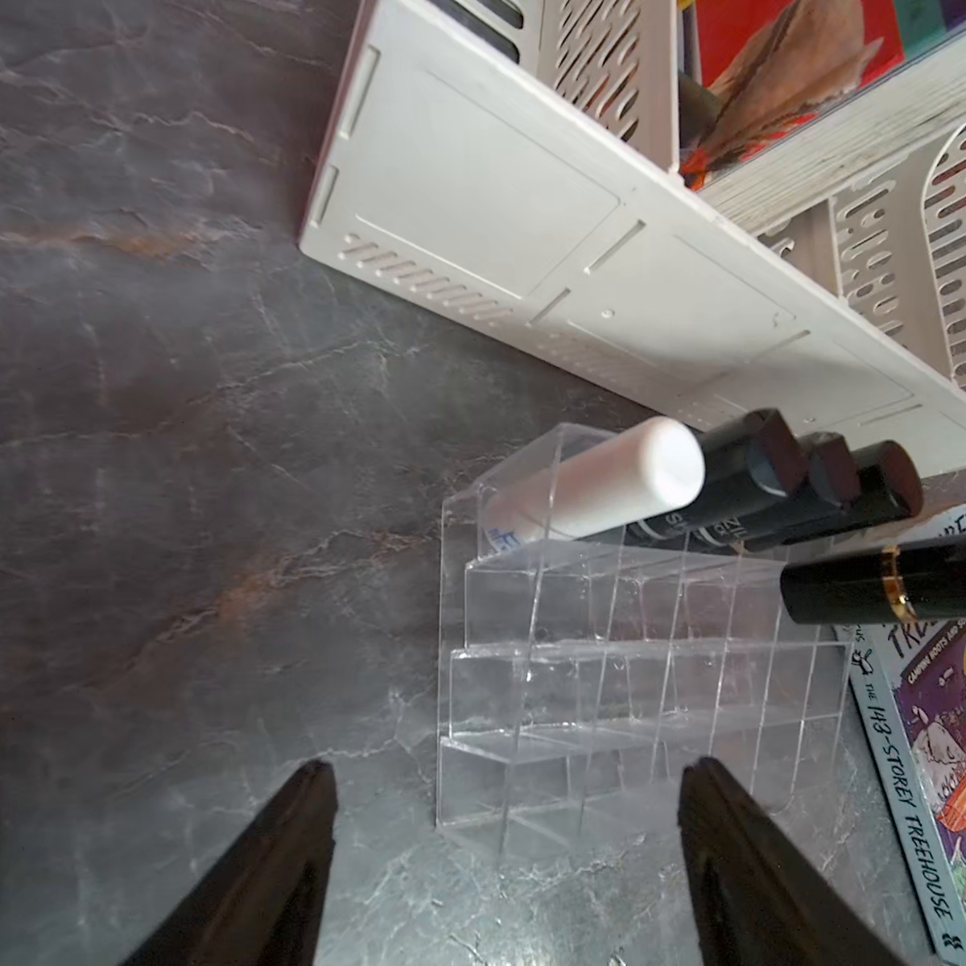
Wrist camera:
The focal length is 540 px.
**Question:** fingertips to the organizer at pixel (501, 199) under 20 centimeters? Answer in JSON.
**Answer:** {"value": true}

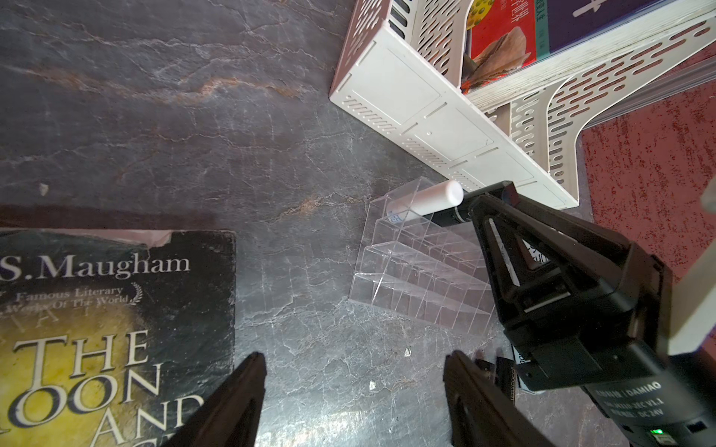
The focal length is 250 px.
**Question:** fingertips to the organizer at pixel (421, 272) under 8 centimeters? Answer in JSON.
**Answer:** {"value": false}

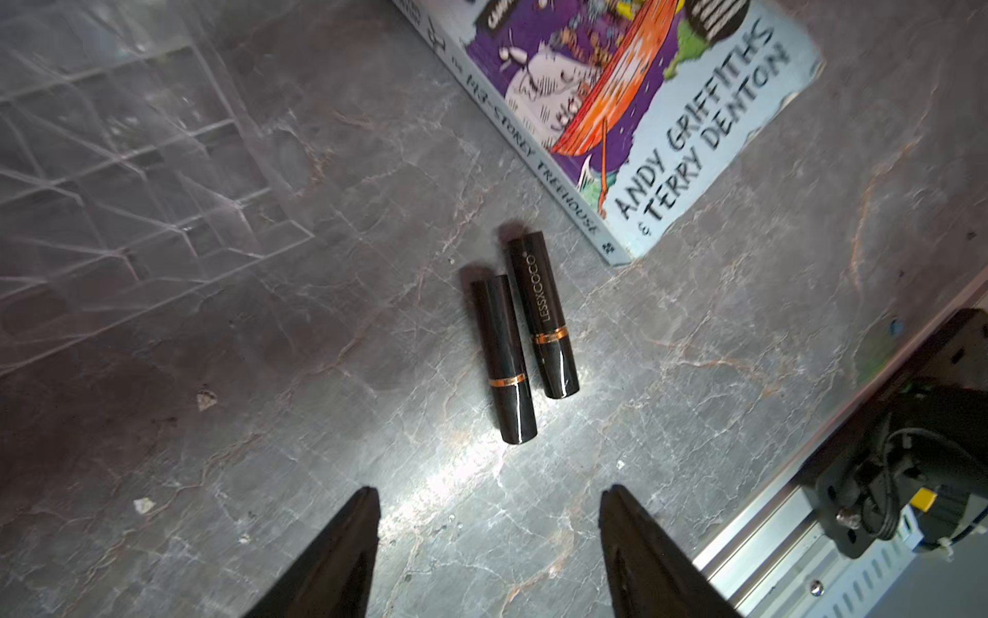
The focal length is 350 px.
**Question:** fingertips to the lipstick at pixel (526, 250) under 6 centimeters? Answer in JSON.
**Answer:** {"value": false}

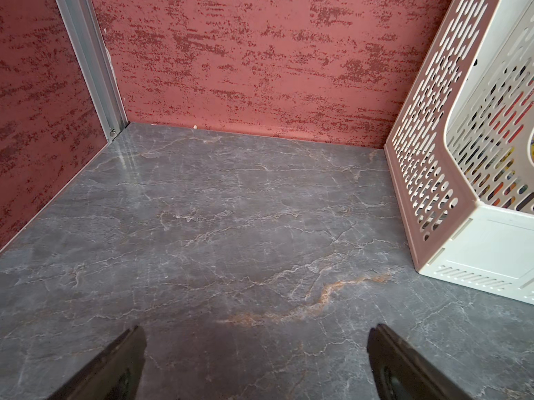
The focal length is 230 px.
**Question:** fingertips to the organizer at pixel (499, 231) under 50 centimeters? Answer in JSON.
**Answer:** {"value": true}

